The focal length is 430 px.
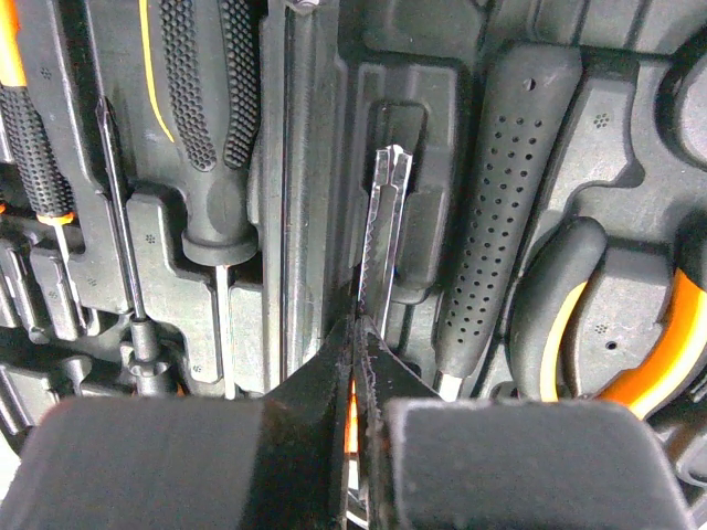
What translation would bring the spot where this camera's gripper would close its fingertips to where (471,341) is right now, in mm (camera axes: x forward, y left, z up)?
(-5, -39, -5)

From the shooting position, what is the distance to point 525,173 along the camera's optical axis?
0.119 meters

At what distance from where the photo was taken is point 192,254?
0.457 ft

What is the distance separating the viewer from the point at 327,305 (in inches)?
5.50

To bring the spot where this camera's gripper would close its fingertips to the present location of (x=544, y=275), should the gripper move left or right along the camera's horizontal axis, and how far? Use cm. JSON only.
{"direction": "right", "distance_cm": 5.7}

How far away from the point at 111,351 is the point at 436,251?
162mm

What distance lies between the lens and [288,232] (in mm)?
129

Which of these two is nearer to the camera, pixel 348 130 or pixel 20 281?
pixel 348 130

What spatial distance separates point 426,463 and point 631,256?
127 mm

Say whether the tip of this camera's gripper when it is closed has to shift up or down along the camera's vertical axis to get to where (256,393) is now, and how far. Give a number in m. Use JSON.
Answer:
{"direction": "down", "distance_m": 0.033}

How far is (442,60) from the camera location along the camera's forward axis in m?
0.115

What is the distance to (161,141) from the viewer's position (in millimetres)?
137

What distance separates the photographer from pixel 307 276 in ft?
0.446

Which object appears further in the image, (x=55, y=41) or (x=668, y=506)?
(x=55, y=41)

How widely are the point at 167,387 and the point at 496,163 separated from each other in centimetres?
15.9

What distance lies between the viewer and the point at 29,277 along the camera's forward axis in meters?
0.169

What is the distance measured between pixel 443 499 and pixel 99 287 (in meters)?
0.168

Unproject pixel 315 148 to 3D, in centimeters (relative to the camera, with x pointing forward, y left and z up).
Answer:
(11.5, 1.1, 3.2)

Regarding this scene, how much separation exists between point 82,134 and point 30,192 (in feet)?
0.103

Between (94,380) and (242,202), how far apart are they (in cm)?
12.7

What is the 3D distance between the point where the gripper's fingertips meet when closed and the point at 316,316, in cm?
1.5

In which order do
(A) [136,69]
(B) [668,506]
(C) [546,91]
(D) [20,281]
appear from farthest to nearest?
1. (D) [20,281]
2. (A) [136,69]
3. (C) [546,91]
4. (B) [668,506]

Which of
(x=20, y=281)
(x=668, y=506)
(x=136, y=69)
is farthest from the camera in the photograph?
(x=20, y=281)

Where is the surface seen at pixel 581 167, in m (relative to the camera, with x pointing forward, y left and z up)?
(0.117, -0.061, 0.028)

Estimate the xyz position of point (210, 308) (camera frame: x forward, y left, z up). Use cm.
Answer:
(15.7, 5.3, -1.4)

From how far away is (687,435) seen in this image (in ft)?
0.449

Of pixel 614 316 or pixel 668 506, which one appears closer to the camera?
pixel 668 506
